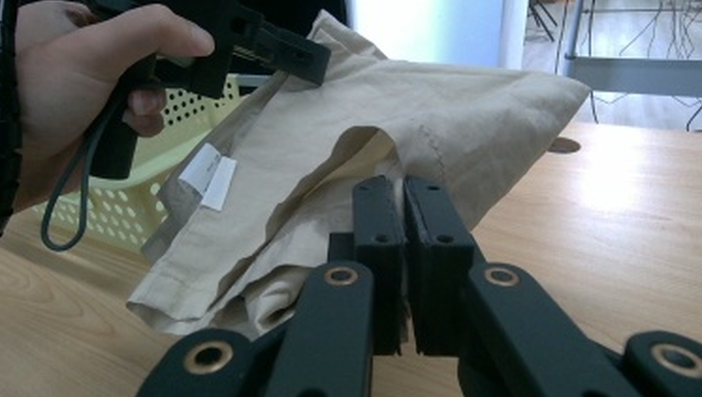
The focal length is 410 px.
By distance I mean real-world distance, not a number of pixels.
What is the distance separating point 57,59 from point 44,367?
0.696ft

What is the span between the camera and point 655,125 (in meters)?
1.995

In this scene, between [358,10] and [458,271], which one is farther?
[358,10]

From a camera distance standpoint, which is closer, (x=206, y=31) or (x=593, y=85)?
(x=206, y=31)

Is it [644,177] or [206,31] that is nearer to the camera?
[206,31]

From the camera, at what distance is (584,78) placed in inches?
68.98

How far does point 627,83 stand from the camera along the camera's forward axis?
170.1 cm

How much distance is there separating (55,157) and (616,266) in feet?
1.188

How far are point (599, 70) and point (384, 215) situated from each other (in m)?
2.016

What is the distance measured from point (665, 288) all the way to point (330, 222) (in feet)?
0.886

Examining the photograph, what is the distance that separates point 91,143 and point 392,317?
18.2 centimetres

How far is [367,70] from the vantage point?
25.8 centimetres

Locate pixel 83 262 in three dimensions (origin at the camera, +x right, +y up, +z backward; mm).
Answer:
(-237, -57, -368)

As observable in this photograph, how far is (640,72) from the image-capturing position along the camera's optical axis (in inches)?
64.92

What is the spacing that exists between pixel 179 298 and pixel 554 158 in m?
0.423

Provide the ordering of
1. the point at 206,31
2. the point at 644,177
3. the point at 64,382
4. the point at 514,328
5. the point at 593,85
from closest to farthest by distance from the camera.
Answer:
the point at 514,328, the point at 206,31, the point at 64,382, the point at 644,177, the point at 593,85

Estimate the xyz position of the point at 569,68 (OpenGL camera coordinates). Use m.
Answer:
(0.959, 0.571, -1.751)

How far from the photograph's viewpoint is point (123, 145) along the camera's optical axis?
0.213 m

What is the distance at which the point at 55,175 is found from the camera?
7.74 inches

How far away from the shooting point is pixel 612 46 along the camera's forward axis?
1893 millimetres

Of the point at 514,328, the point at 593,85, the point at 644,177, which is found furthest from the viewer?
the point at 593,85

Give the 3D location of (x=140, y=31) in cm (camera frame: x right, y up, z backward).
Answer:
(-9.0, 7.1, -17.3)

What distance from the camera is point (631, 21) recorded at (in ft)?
5.975
